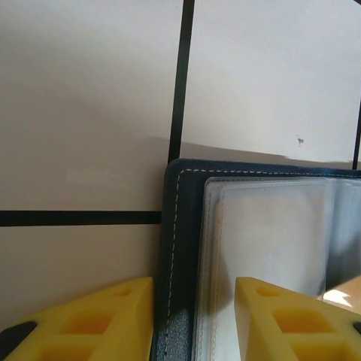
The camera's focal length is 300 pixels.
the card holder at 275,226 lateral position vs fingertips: Right by 0.03m.
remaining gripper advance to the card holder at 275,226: 0.02m.
